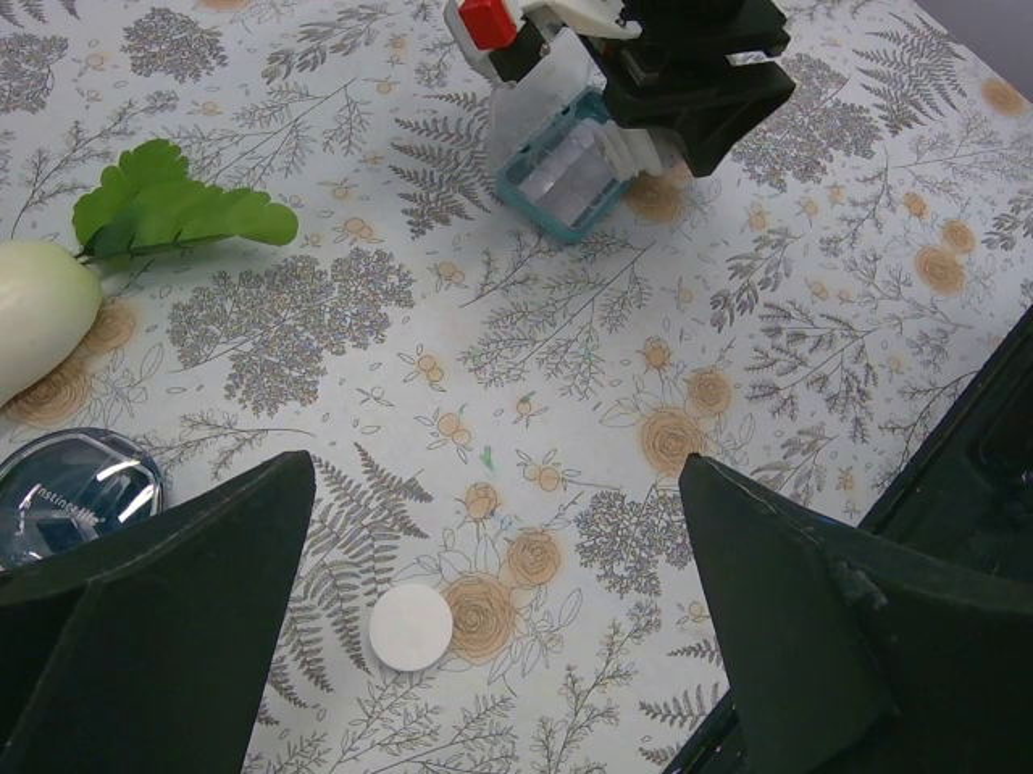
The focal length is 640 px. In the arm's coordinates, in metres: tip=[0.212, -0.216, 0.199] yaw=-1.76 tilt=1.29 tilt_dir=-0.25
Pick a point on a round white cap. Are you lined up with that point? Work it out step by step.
Round white cap: at (410, 624)
Going straight down, the gripper lands at: (424, 570)
Error right in the picture ≈ -0.005 m
Error up in the picture ≈ -0.025 m
Picture right, in the arm's axes = (cos(yaw), sin(yaw)) = (cos(-1.76), sin(-1.76)) = (-0.188, -0.982)
Picture up, in the arm's axes = (-sin(yaw), cos(yaw)) = (0.982, -0.188)
Move = error right × picture right + error up × picture up = -0.005 × (-0.188, -0.982) + (-0.025) × (0.982, -0.188) = (-0.024, 0.010) m
New position = tip + move = (0.212, -0.216) + (-0.024, 0.010) = (0.188, -0.206) m
Length of the move = √((-0.024)² + 0.010²) = 0.026 m
Lined up (within 0.02 m)? 0.026 ≥ 0.02, so no
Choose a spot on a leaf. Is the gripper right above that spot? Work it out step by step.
Leaf: at (155, 162)
Going straight down, the gripper lands at: (424, 570)
Error right in the picture ≈ -0.164 m
Error up in the picture ≈ 0.214 m
Picture right, in the arm's axes = (cos(yaw), sin(yaw)) = (cos(-1.76), sin(-1.76)) = (-0.188, -0.982)
Picture up, in the arm's axes = (-sin(yaw), cos(yaw)) = (0.982, -0.188)
Move = error right × picture right + error up × picture up = -0.164 × (-0.188, -0.982) + 0.214 × (0.982, -0.188) = (0.241, 0.121) m
New position = tip + move = (0.212, -0.216) + (0.241, 0.121) = (0.453, -0.095) m
Length of the move = √(0.241² + 0.121²) = 0.270 m
Lined up (within 0.02 m)? 0.270 ≥ 0.02, so no
